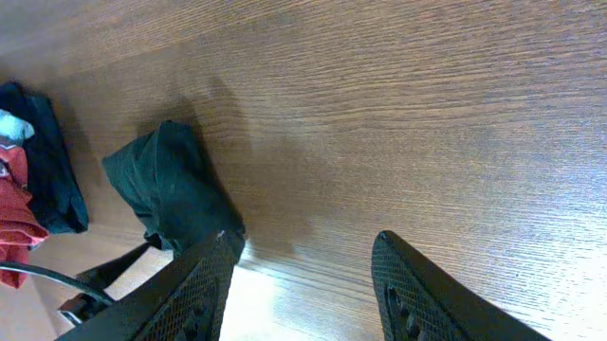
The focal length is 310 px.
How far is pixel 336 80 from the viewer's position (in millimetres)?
256

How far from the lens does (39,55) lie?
1.566ft

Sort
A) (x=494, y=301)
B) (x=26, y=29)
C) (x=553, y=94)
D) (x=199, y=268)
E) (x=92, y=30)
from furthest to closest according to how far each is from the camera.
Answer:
1. (x=26, y=29)
2. (x=92, y=30)
3. (x=494, y=301)
4. (x=553, y=94)
5. (x=199, y=268)

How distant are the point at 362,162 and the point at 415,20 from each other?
4.50 inches

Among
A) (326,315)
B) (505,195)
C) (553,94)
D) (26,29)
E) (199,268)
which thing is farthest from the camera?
(26,29)

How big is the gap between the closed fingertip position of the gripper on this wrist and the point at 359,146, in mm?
183

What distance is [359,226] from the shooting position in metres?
0.28

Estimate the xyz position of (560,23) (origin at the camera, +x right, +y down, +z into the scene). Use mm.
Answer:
(153, -86, 180)

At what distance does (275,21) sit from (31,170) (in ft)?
1.56

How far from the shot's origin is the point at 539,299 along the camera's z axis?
0.745ft

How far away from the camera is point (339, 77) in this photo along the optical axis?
0.834 feet

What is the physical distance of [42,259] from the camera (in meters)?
0.74

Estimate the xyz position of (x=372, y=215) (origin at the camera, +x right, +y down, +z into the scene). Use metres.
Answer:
(0.064, 0.041, 0.275)

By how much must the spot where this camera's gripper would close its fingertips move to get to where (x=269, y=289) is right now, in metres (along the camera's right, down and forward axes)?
(-0.037, 0.110, 0.275)

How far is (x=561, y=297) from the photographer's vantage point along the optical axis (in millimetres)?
220

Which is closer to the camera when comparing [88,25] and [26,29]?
[88,25]

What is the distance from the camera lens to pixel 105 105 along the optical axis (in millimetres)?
428

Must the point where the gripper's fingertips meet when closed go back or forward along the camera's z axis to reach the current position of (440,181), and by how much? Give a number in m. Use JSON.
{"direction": "forward", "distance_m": 0.143}

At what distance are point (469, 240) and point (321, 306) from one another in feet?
0.57

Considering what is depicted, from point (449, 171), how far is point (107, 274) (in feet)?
1.05

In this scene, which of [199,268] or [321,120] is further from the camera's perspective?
[321,120]

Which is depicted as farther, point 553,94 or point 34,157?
point 34,157

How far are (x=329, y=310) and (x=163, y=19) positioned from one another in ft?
1.19

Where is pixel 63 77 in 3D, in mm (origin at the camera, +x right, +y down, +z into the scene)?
(-361, -140, 463)

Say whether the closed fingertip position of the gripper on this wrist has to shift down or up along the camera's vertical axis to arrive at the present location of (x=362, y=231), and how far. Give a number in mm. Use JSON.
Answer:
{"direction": "down", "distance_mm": 23}

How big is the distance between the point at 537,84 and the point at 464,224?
0.359 ft

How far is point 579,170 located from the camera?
0.19 m
